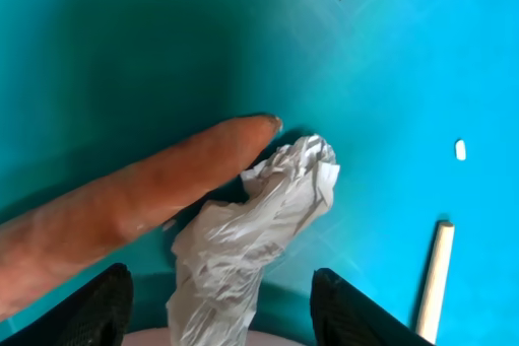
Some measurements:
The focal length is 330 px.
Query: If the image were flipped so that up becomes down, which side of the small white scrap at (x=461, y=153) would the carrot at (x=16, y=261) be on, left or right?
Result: left
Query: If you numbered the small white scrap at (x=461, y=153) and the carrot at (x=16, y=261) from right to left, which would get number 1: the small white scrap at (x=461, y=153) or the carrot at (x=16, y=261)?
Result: the small white scrap
